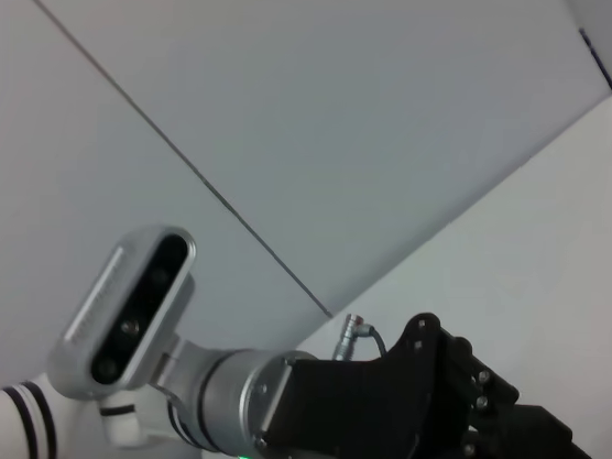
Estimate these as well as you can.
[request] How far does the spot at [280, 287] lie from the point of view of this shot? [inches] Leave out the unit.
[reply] 29.6
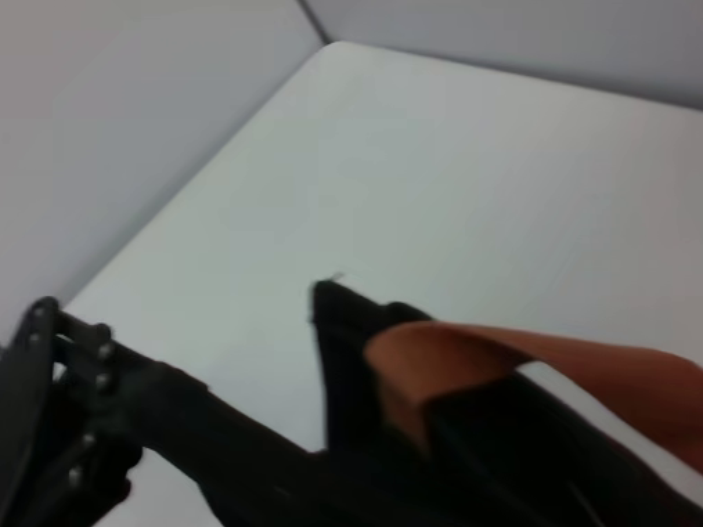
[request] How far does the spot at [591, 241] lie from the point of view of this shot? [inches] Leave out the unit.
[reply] 18.6
